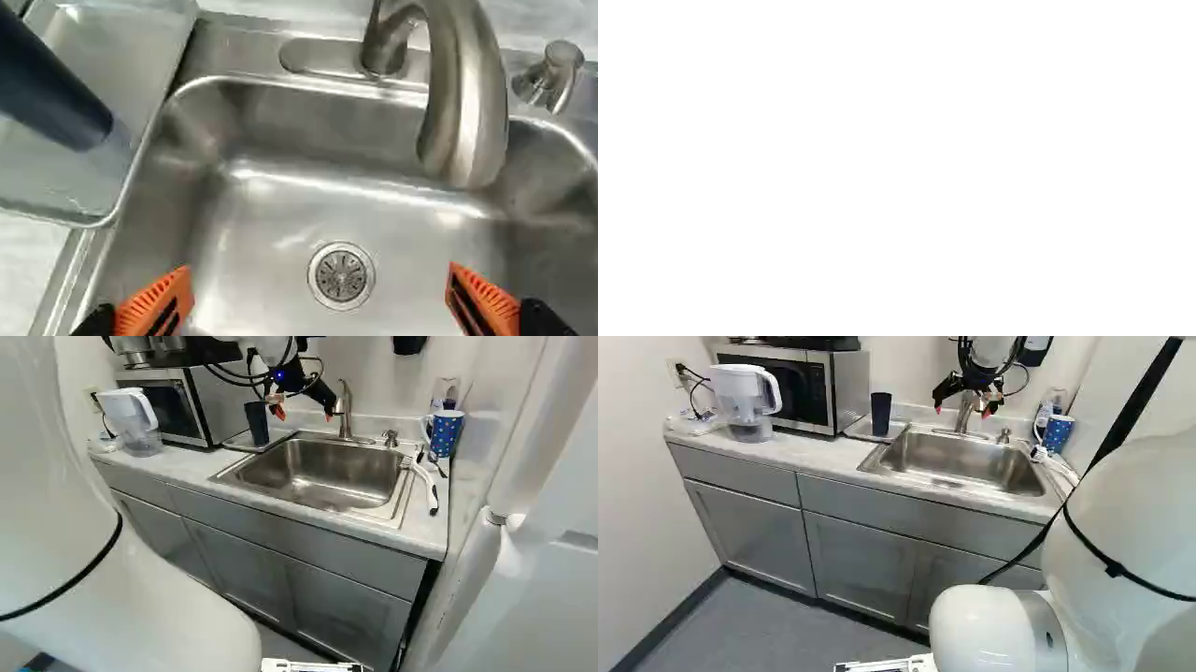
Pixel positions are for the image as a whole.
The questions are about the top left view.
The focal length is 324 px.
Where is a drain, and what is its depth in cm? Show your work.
Position in the image: (343, 278)
Opposite edges: (340, 242), (340, 311)
Apparent size = 311 - 242 = 69 px
True size: about 11.1 cm
Depth = focal length * true size / apparent size = 324 * 11.1 / 69 = 52.1 cm
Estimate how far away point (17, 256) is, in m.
0.370
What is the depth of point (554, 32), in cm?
41.2
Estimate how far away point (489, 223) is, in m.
0.530
